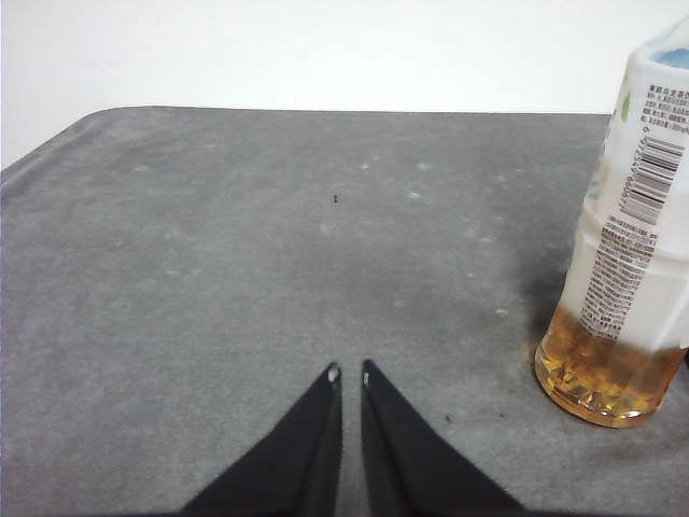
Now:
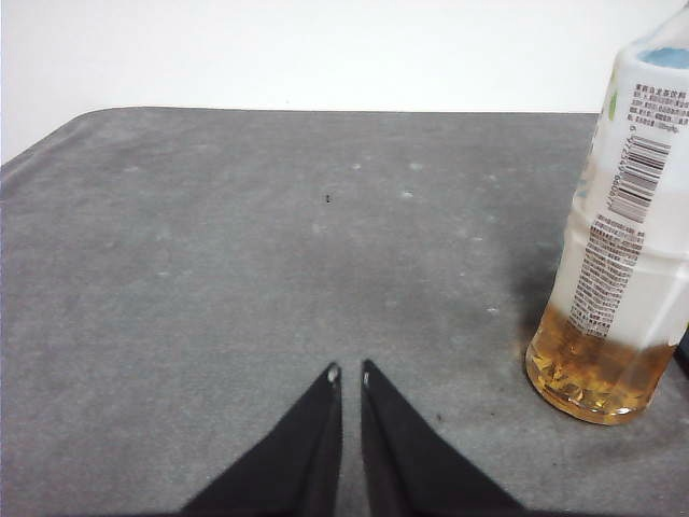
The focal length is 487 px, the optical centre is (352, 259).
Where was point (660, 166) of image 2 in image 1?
[673, 168]
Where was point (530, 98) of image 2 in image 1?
[538, 99]
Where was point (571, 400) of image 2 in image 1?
[580, 402]
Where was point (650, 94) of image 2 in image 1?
[664, 95]
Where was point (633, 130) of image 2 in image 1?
[646, 132]
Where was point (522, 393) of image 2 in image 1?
[531, 395]
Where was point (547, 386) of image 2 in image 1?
[556, 388]
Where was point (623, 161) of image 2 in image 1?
[636, 162]
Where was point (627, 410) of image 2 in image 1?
[637, 413]
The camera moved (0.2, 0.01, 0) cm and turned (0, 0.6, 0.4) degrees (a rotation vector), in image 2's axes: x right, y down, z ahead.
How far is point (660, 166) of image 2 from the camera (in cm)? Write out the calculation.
Same point in image 1: (673, 168)
Lens distortion: small
Without the rotation = (673, 168) rotated by (0, -0.6, -0.4) degrees = (665, 166)
Parallax in x = 665 - 660 = 5 px, too small to triangulate
Depth by eye ≈ 18.0 cm
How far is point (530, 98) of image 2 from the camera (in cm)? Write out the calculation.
Same point in image 1: (538, 99)
Lens distortion: small
Without the rotation = (538, 99) rotated by (0, -0.6, -0.4) degrees = (531, 98)
Parallax in x = 531 - 530 = 1 px, too small to triangulate
Depth by eye ≈ 70.2 cm
